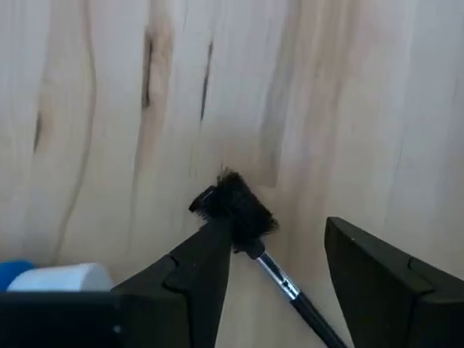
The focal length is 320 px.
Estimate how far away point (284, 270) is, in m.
0.12
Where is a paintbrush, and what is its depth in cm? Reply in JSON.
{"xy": [226, 202], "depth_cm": 11.2}
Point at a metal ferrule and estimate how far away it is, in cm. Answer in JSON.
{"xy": [265, 260], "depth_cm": 11.6}
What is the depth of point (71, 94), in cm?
11.0
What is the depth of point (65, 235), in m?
0.11
